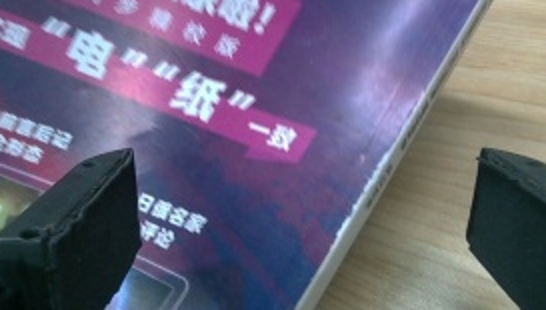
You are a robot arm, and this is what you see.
Question: Is it more than 0.2 meters from the camera to pixel (135, 97)? (yes/no)
Answer: No

Question: Is it the case that pixel (491, 177) is closer to the camera than pixel (99, 113)? (yes/no)
Answer: Yes

Question: Need depth of pixel (27, 63) from the camera. Answer in a sentence.
Answer: I'd estimate 0.120 meters.

Question: So how far away from us is pixel (87, 93) in this picture? Tell me briefly.
Answer: Around 0.120 meters.

Question: For this image, determine the depth of pixel (451, 35). Answer in a sentence.
Answer: It's about 0.119 meters away.

